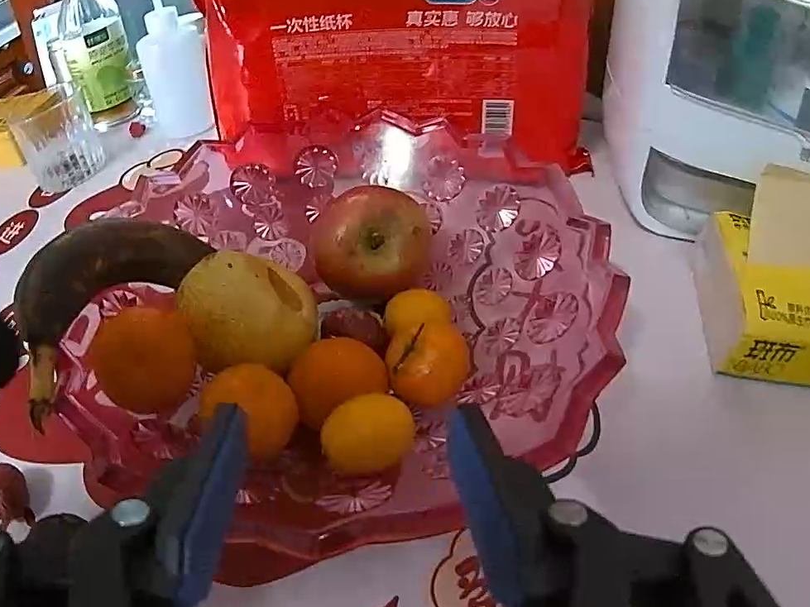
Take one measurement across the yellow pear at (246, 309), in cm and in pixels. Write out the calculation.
Physical size ≈ 6.5 cm
Opposite edges: (177, 309), (317, 311)
Size in the image = √((317 - 177)² + (311 - 309)²) = 140 px
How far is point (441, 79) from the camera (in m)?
0.318
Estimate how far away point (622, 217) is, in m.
0.330
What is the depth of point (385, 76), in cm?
32.0
